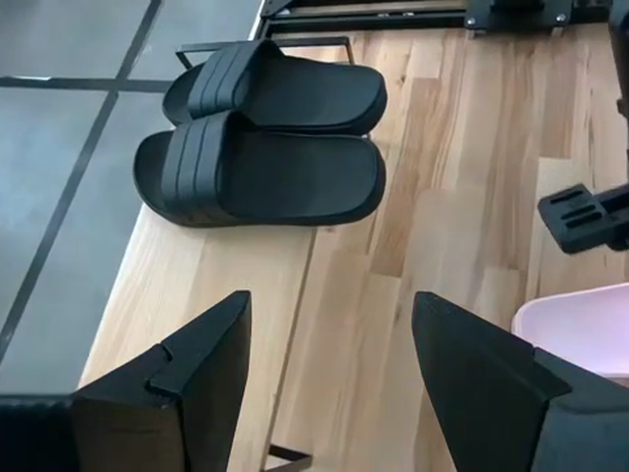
If the black slide at (224, 175) is to end up where the pink slide at (627, 329) is now, must it go left or right in the camera view? Answer in JSON.
=> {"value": "right"}
If a finger tracing straight across the picture must touch the black slide at (224, 175) before the pink slide at (627, 329), does it start from the right or left? Answer in JSON.
=> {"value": "left"}
If you slide a sheet of paper up over the printed photo from its bottom edge, which of the pink slide at (627, 329) or the black slide at (224, 175) gets hidden first? Answer in JSON.
=> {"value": "the pink slide"}
